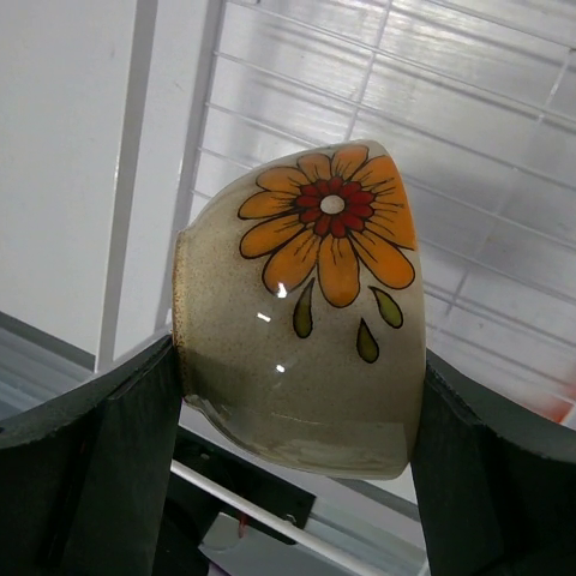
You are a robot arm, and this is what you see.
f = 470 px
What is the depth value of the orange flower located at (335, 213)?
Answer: approx. 12.1 cm
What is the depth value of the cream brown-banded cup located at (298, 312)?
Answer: approx. 11.3 cm
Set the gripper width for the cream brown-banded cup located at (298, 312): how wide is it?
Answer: approx. 6.3 cm
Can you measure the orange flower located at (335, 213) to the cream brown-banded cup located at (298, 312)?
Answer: approx. 2.8 cm
